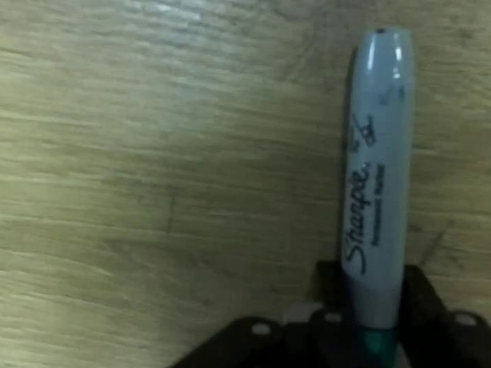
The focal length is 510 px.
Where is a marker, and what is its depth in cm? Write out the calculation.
Location: (377, 173)
Edges: (368, 328), (384, 27)
Size in pixels = √((384 − 368)² + (328 − 27)²) = 301 px
Real size ≈ 8.6 cm
Distance = focal length × real size ÷ size in pixels = 510 × 8.6 ÷ 301 = 14.6 cm
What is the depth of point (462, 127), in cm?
16.2
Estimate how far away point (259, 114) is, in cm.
15.8
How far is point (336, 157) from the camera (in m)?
0.163
